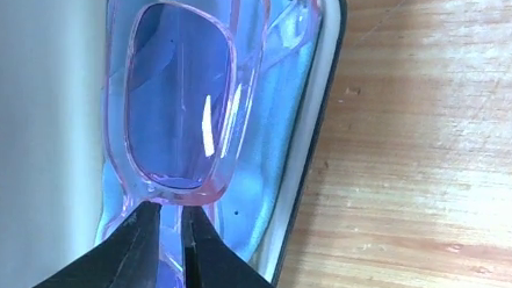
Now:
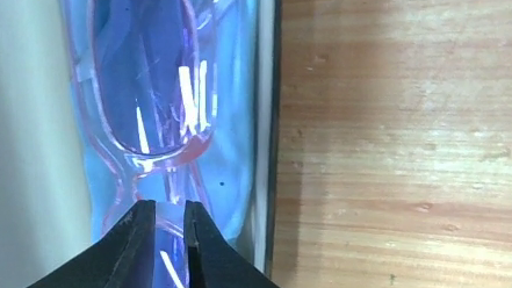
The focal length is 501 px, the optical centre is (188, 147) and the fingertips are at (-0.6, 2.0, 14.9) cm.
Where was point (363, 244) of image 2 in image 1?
[387, 280]
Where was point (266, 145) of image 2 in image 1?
[295, 182]
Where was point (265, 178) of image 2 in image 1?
[287, 211]
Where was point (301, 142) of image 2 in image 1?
[328, 174]
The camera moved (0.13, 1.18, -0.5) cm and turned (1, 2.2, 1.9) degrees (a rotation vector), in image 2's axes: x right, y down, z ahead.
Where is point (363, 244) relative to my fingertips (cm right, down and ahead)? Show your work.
In image 1: (387, 280)
Lens distortion: small
Without the rotation = (387, 280) rotated by (-1, -2.2, -1.9) degrees = (370, 281)
Shift in y = 281 − 244 = 37 px
Pixels from centre = 281 − 147 = 134 px
Depth = (focal length × move down − pixels from centre × move ahead) ÷ shift = (501 × 1.18 − 134 × (-0.5)) ÷ 37 = (591.18 − (-67)) ÷ 37 = 658.18 ÷ 37 = 17.8 cm
Right of the camera = (x − centre x) × depth ÷ focal length = (363 − 188) × 17.8 ÷ 501 = 6.2 cm
Down from the camera = (y − centre y) × depth ÷ focal length = (244 − 147) × 17.8 ÷ 501 = 3.4 cm
Offset = (right, down, depth) − fingertips = (6.2, 3.4, 17.8) − (-0.6, 2.0, 14.9) = (6.8, 1.4, 2.9) cm
If I closed now, would that point be between the fingertips? no
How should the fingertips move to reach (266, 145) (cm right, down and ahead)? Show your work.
In image 1: (295, 182)
Lens distortion: small
Without the rotation = (295, 182) rotated by (-1, -2.2, -1.9) degrees = (276, 187)
Shift in y = 187 − 145 = 42 px
Pixels from centre = 187 − 147 = 40 px
Depth = (focal length × move down − pixels from centre × move ahead) ÷ shift = (501 × 1.18 − 40 × (-0.5)) ÷ 42 = (591.18 − (-20)) ÷ 42 = 611.18 ÷ 42 = 14.6 cm
Right of the camera = (x − centre x) × depth ÷ focal length = (266 − 188) × 14.6 ÷ 501 = 2.3 cm
Down from the camera = (y − centre y) × depth ÷ focal length = (145 − 147) × 14.6 ÷ 501 = -0.1 cm
Offset = (right, down, depth) − fingertips = (2.3, -0.1, 14.6) − (-0.6, 2.0, 14.9) = (2.9, -2.1, -0.3) cm
If I closed now, would that point be between the fingertips? maybe
